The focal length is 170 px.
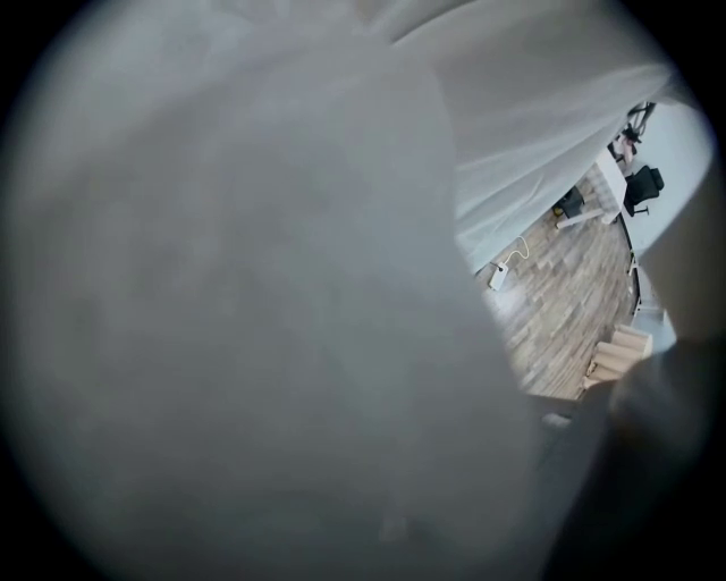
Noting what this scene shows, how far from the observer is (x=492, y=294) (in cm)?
118.2

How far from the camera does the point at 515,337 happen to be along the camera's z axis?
1.185 meters

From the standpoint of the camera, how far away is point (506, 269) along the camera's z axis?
1.164 m
